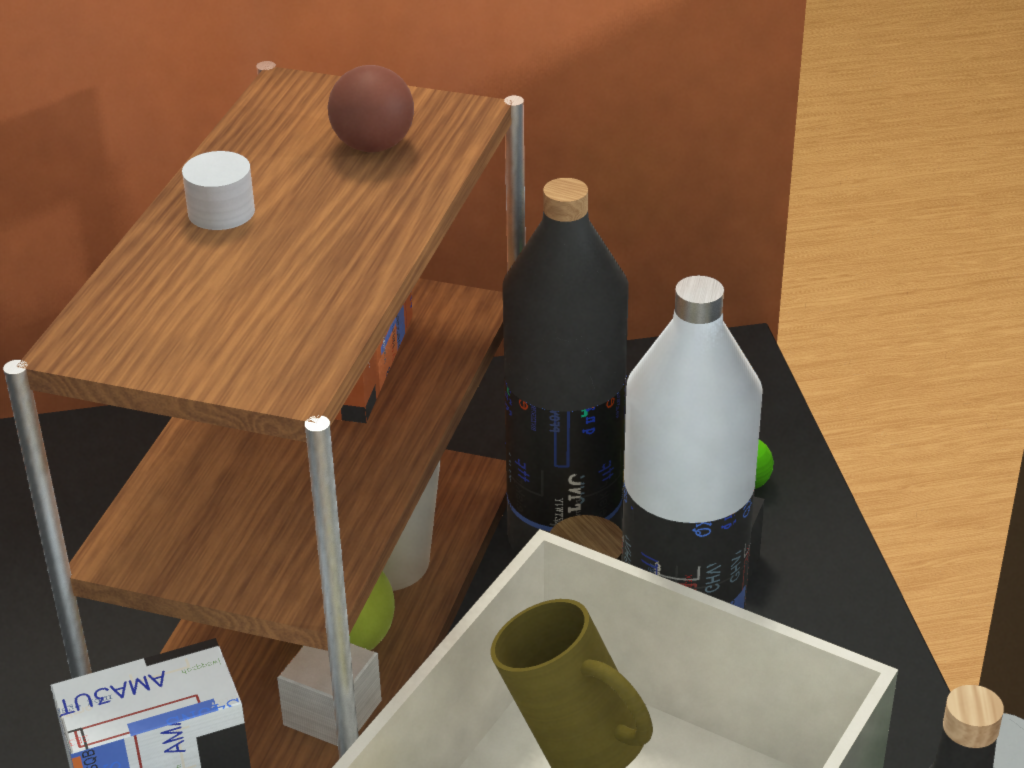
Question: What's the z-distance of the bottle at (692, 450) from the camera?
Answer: About 4.1 feet.

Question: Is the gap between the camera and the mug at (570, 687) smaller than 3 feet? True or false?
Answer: False.

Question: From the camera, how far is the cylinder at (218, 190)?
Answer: About 4.0 feet.

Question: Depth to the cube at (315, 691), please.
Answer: About 4.2 feet.

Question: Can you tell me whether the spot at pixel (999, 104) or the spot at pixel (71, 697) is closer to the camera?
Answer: The spot at pixel (71, 697).

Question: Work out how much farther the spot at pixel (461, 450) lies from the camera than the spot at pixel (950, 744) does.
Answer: About 1.7 feet.

